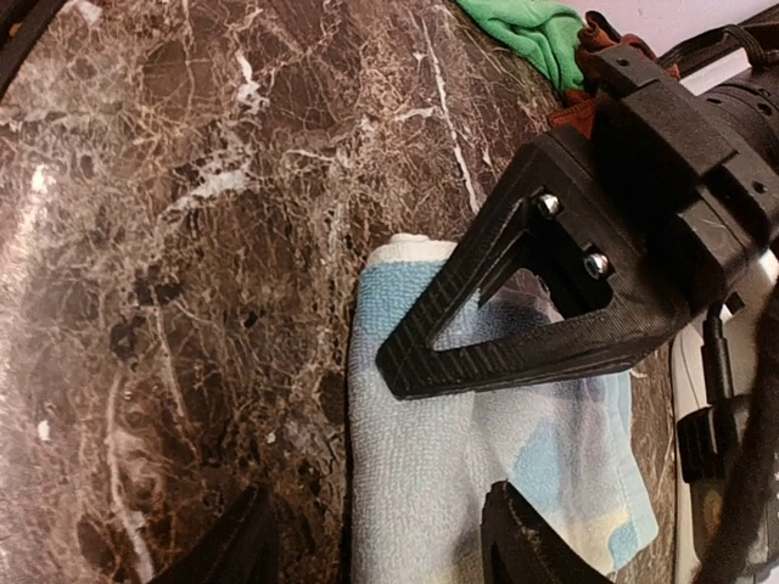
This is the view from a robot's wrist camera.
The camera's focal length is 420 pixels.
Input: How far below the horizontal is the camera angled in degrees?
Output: 49
